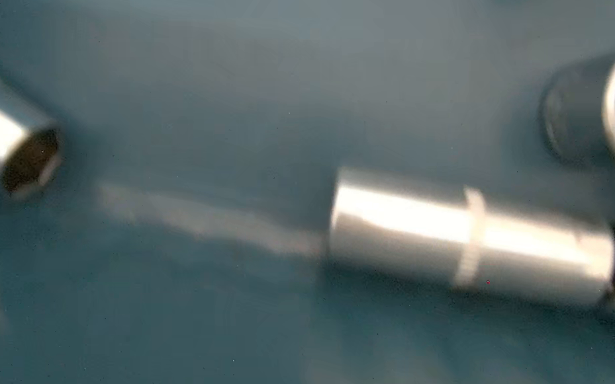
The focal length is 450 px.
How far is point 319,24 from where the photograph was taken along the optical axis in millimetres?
88

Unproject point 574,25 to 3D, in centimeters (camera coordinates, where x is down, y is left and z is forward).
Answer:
(-3.0, -5.2, 8.6)

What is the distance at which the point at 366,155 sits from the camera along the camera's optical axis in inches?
3.49

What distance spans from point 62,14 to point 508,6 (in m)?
0.086

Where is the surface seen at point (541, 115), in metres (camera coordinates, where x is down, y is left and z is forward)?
(-0.014, -0.046, 0.087)

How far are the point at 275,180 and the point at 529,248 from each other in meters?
0.048

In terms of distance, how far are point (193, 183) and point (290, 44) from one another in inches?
1.25

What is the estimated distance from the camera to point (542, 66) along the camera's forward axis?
0.284 ft

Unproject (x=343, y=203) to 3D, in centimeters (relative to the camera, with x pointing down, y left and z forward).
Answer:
(0.2, -0.6, 7.7)

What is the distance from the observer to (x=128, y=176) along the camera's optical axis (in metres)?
0.090

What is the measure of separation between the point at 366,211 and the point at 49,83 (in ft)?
0.216

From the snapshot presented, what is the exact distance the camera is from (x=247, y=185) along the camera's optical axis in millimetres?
89

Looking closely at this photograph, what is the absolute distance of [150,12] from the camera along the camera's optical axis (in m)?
0.089

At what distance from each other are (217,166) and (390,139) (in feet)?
0.113

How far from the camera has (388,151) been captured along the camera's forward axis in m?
0.088

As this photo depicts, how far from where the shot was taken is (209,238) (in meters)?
0.088

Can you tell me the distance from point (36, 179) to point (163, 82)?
3.0 cm

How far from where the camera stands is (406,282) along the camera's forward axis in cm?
8.6
